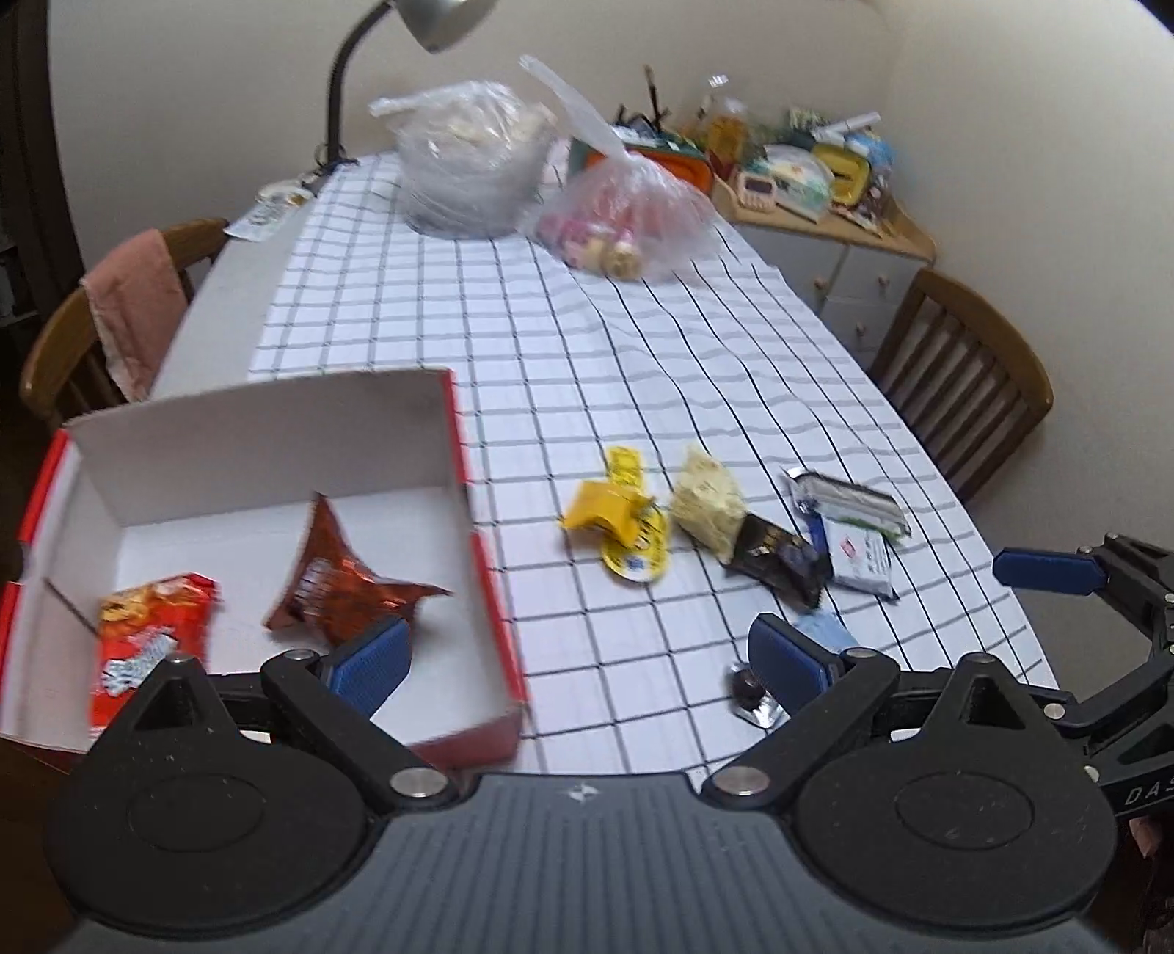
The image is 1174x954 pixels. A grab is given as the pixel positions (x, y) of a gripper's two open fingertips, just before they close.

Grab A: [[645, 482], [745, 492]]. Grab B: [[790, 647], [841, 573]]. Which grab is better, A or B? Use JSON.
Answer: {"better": "A", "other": "slips"}

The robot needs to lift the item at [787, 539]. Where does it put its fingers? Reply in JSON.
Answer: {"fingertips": [[700, 554], [749, 504]]}

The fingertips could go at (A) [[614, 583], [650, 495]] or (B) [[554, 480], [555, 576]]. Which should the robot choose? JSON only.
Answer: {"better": "A", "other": "slips"}

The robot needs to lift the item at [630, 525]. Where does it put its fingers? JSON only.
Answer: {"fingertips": [[575, 553], [580, 477]]}

